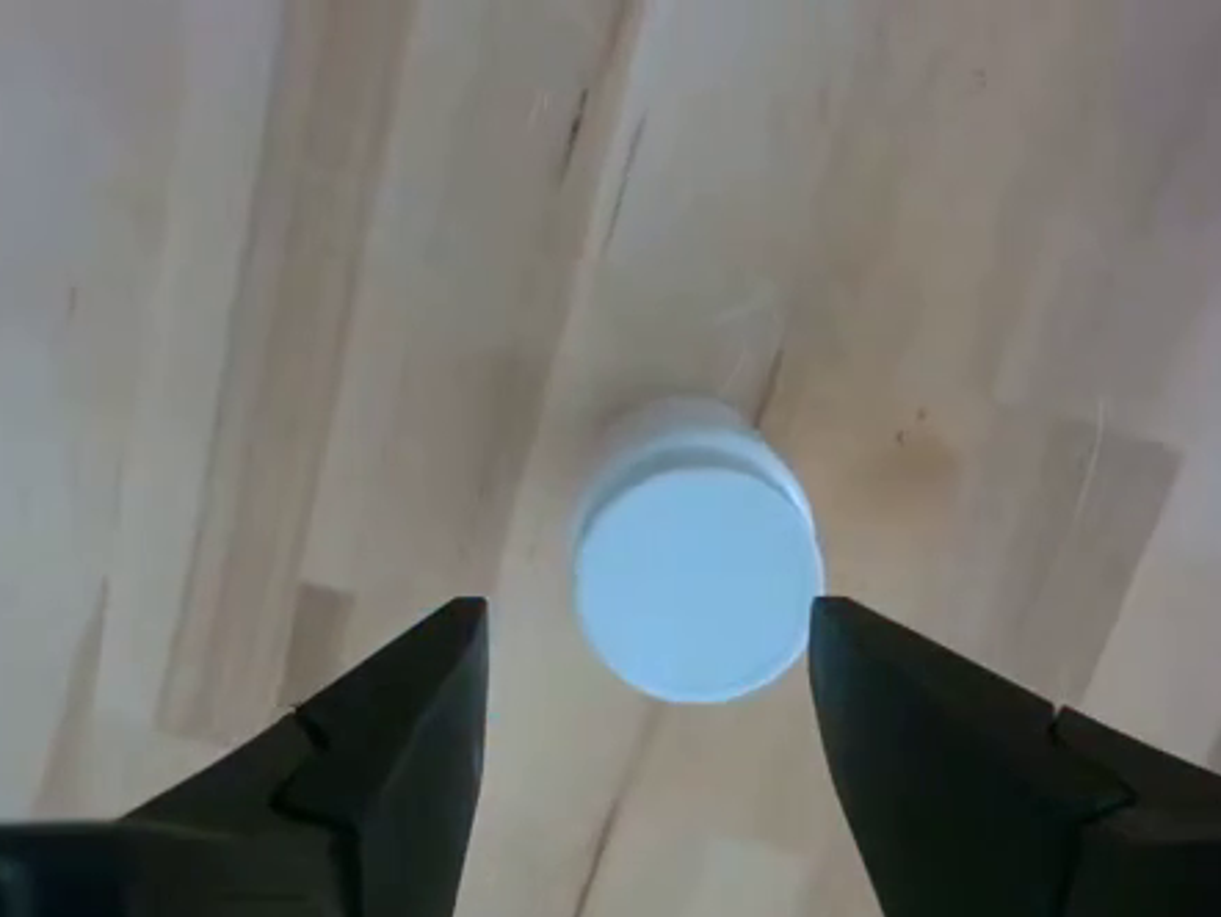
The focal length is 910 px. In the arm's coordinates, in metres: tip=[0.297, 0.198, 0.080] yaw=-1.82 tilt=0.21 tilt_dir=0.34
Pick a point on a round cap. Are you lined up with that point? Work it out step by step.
Round cap: at (694, 548)
Spot straight below the gripper: (672, 606)
Offset right in the image ≈ 0.003 m
Offset up in the image ≈ 0.008 m
Image right, in the arm's axes = (cos(yaw), sin(yaw)) = (cos(-1.82), sin(-1.82)) = (-0.247, -0.969)
Image up, in the arm's axes = (-sin(yaw), cos(yaw)) = (0.969, -0.247)
Move = offset right × image right + offset up × image up = 0.003 × (-0.247, -0.969) + 0.008 × (0.969, -0.247) = (0.007, -0.005) m
Goal = tip + move = (0.297, 0.198) + (0.007, -0.005) = (0.304, 0.193) m
Distance to move = √(0.007² + (-0.005)²) = 0.009 m
Lined up (within 0.02 m)? 0.009 < 0.02, so yes
